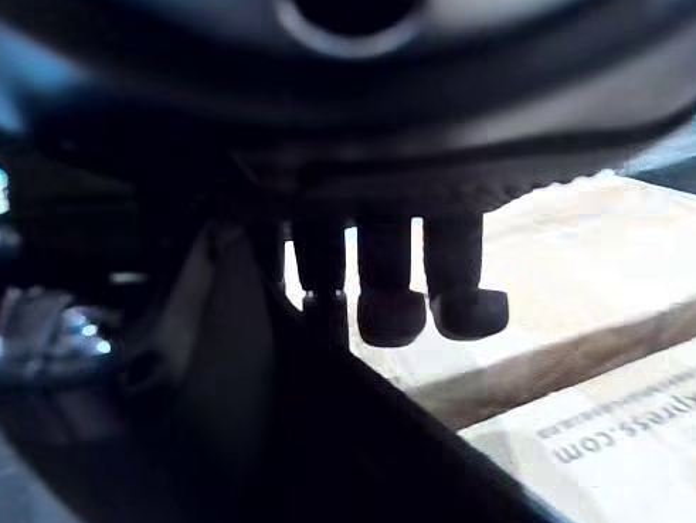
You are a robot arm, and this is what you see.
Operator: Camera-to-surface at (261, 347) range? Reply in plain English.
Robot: Maybe 66 mm.
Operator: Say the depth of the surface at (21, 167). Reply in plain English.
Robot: That's 50 mm.
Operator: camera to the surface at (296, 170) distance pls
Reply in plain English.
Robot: 55 mm from the camera.
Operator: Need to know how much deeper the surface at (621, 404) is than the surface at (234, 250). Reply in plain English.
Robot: Something like 80 mm.
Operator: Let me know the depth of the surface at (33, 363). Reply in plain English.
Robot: It's about 42 mm away.
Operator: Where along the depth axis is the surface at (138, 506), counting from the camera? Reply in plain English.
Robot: Maybe 56 mm.
